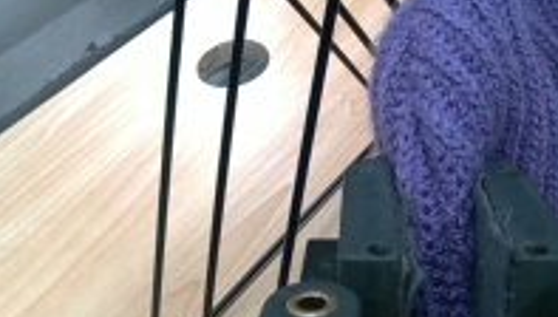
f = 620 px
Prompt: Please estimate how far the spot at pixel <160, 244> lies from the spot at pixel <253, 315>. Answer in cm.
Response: 7.2 cm

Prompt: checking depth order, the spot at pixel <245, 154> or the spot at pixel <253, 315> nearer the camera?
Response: the spot at pixel <253, 315>

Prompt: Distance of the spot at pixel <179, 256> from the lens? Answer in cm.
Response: 32.7 cm

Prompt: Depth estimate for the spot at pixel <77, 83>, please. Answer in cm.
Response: 43.7 cm

